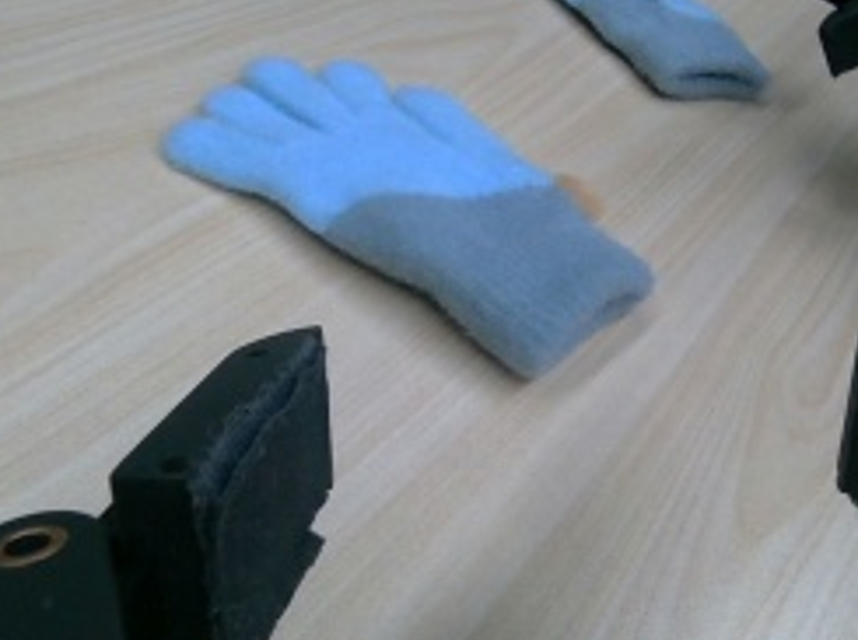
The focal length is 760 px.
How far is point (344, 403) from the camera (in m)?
0.171
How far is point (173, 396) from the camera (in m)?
0.160
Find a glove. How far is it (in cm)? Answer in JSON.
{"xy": [369, 159], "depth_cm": 21.1}
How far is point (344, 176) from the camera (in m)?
0.203
